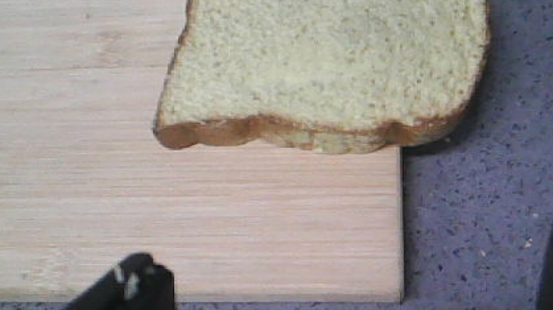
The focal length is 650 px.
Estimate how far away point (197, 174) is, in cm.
28.6
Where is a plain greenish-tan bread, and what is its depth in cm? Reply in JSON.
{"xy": [335, 45], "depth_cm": 29.0}
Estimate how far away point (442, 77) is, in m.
0.276
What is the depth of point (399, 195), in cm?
27.0
